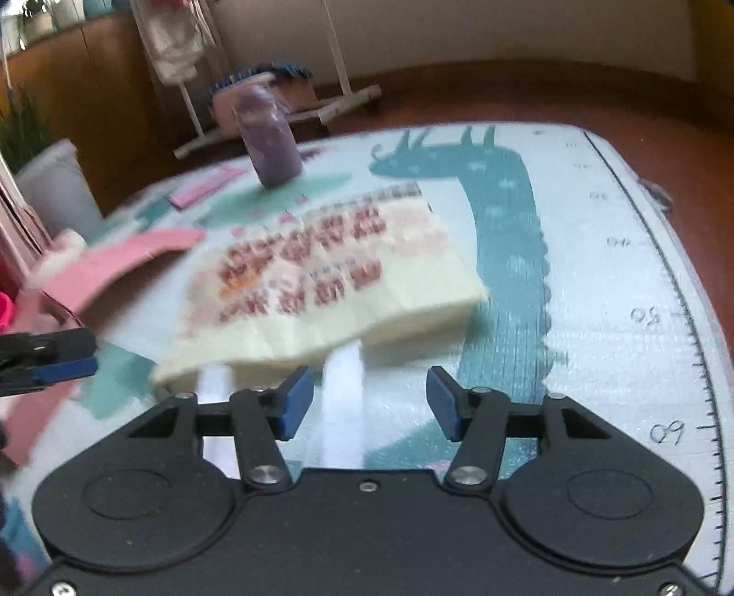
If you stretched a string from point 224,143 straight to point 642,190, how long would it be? Estimated: 1213 mm.
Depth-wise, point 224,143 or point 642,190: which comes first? Point 642,190 is closer to the camera.
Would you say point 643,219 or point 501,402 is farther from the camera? Point 643,219 is deeper.
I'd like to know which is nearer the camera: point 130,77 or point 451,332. point 451,332
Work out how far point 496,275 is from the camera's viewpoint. Close to 269 mm.
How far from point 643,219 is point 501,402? The distance is about 334 mm.
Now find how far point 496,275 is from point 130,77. About 1815 mm, straight-line.
